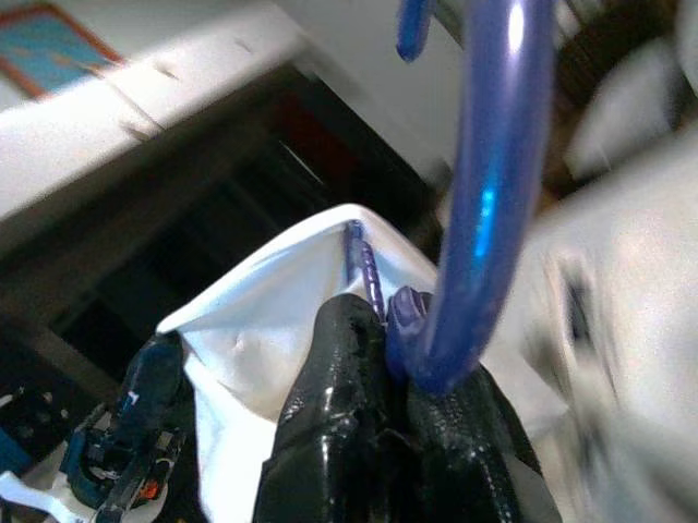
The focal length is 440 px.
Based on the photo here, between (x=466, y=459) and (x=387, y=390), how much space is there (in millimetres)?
15

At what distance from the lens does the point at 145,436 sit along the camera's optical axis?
0.957 feet

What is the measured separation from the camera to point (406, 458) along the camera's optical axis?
0.06m

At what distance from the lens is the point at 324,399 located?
0.205ft

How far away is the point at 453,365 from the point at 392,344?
14 mm

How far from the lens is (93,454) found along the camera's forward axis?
0.928ft

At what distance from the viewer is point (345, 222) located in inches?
5.24

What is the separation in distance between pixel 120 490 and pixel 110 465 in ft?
0.06

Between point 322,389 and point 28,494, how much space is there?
12.12 inches

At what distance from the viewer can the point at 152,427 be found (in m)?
0.29

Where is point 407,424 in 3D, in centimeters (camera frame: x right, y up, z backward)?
(0.9, -2.4, -6.4)

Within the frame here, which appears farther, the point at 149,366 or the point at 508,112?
the point at 149,366

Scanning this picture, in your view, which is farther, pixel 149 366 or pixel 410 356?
pixel 149 366

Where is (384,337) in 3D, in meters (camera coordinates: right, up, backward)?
(0.007, -0.014, -0.078)

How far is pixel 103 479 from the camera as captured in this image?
0.916 feet

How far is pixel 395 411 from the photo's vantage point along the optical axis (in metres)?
0.07
